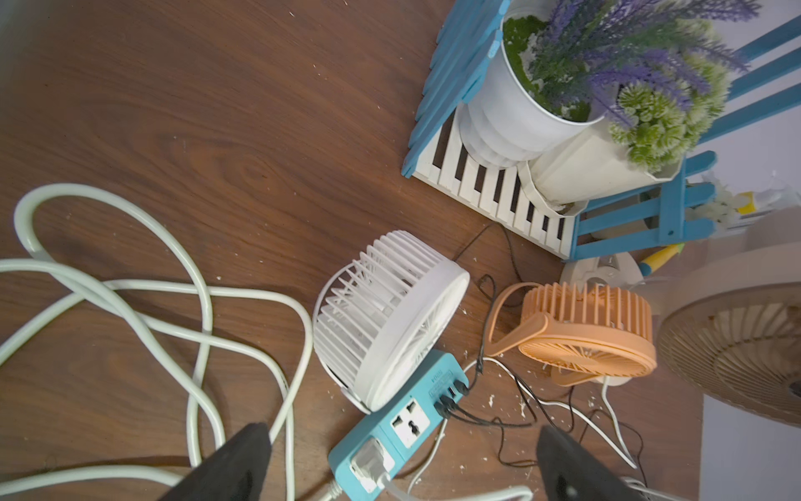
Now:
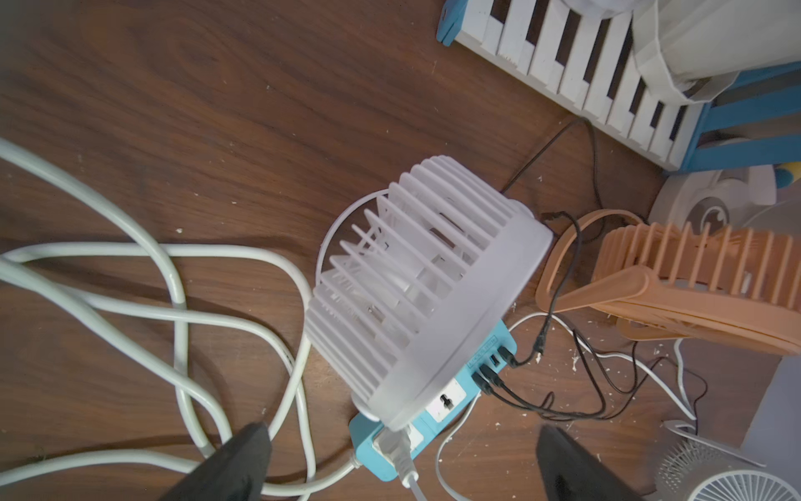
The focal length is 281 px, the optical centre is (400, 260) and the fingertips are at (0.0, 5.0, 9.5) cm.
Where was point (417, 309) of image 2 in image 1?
[384, 315]
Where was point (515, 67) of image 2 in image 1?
[450, 191]
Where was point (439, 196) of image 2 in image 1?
[397, 253]
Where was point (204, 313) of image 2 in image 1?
[224, 339]
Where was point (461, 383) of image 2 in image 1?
[425, 409]
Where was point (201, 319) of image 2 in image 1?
[221, 343]
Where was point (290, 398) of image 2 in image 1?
[283, 418]
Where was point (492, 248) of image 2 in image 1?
[424, 278]
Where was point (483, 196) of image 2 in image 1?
[422, 251]
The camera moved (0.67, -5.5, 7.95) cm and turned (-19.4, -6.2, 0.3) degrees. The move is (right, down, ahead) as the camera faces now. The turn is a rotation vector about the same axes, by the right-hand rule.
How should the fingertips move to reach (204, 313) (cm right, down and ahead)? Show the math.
In image 1: (224, 339)
Lens distortion: small
Without the rotation = (224, 339) rotated by (19.4, 6.2, -0.3) degrees = (269, 241)
Shift in y = 241 - 313 = -72 px
Pixels from centre = 241 - 260 = -19 px
Depth = (focal length * move down - pixels from centre * move ahead) / shift = (281 * (-5.5) - (-19) * 7.95) / (-72) = (-1545.5 - (-151.05)) / (-72) = -1394.45 / (-72) = 19.4 cm
Right of the camera ~ -13.6 cm
Down from the camera ~ 3.4 cm
From the fingertips = (right, down, depth) - fingertips = (-13.6, 3.4, 19.4) - (0.0, 5.0, 9.5) = (-13.6, -1.6, 9.9) cm
Between the fingers? no
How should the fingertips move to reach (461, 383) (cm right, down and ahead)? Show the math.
In image 1: (425, 409)
Lens distortion: small
Without the rotation = (425, 409) rotated by (19.4, 6.2, -0.3) degrees = (452, 303)
Shift in y = 303 - 383 = -80 px
Pixels from centre = 303 - 260 = 43 px
Depth = (focal length * move down - pixels from centre * move ahead) / shift = (281 * (-5.5) - 43 * 7.95) / (-80) = (-1545.5 - 341.85) / (-80) = -1887.35 / (-80) = 23.6 cm
Right of the camera ~ 5.2 cm
Down from the camera ~ 9.6 cm
From the fingertips = (right, down, depth) - fingertips = (5.2, 9.6, 23.6) - (0.0, 5.0, 9.5) = (5.2, 4.6, 14.1) cm
Between the fingers? no
